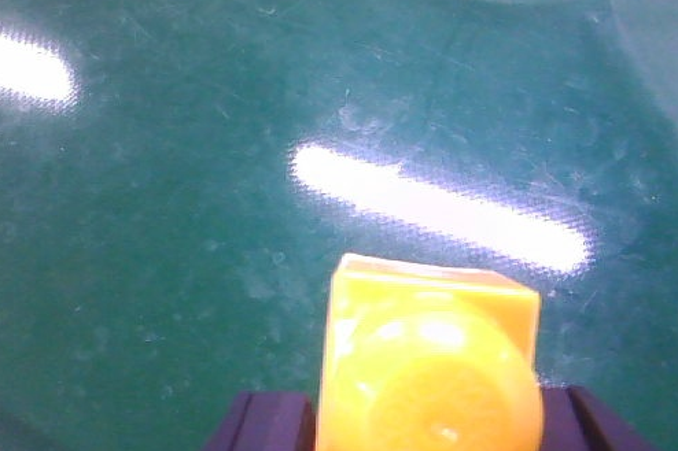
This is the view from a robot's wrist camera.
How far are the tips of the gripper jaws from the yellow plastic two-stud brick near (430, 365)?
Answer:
0.033 m
